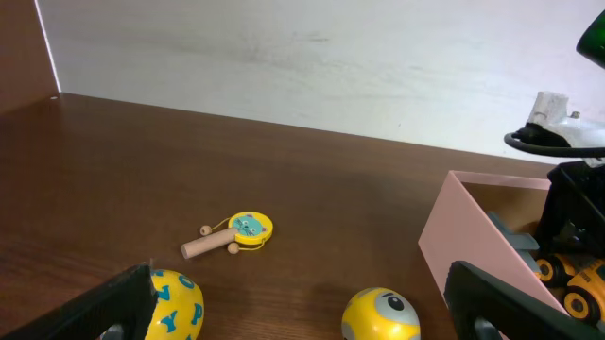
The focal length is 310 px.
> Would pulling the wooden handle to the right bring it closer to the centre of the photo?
Yes
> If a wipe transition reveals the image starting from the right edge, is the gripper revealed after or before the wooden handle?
Before
